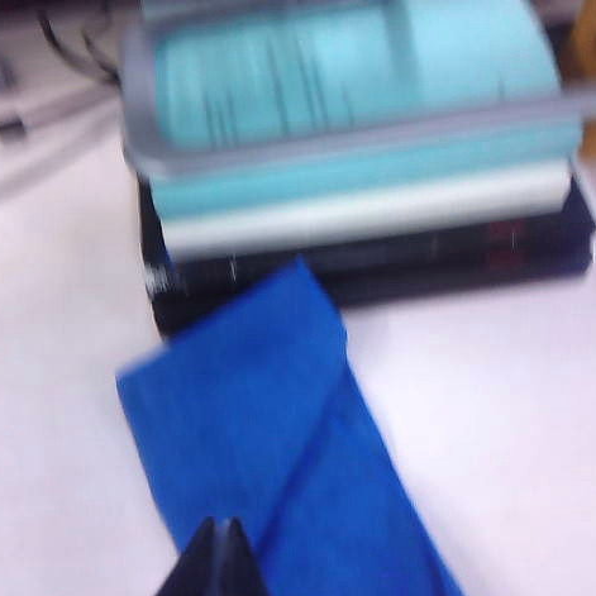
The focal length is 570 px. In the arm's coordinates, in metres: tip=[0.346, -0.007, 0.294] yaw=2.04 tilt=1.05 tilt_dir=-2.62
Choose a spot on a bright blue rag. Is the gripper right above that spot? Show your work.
Bright blue rag: at (254, 429)
Where the gripper would land: (305, 587)
Error right in the image ≈ -0.030 m
Error up in the image ≈ 0.086 m
Image right, in the arm's axes = (cos(yaw), sin(yaw)) = (cos(2.04), sin(2.04)) = (-0.452, 0.892)
Image up, in the arm's axes = (-sin(yaw), cos(yaw)) = (-0.892, -0.452)
Move = error right × image right + error up × image up = -0.030 × (-0.452, 0.892) + 0.086 × (-0.892, -0.452) = (-0.063, -0.066) m
Target = tip + move = (0.346, -0.007) + (-0.063, -0.066) = (0.283, -0.073) m
Distance to move = √((-0.063)² + (-0.066)²) = 0.091 m
Lined up (within 0.02 m)? 0.091 ≥ 0.02, so no
